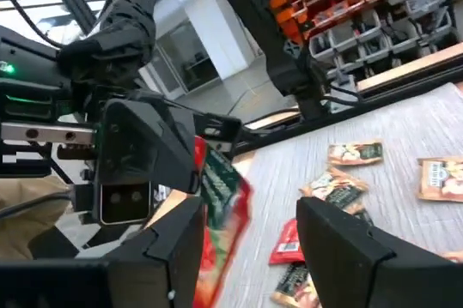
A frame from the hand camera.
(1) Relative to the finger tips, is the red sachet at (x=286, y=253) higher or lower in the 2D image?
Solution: lower
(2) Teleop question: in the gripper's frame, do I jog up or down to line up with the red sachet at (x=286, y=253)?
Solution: down
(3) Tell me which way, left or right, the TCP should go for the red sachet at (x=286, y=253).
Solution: right
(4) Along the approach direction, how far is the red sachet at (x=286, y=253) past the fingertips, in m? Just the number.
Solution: 0.162
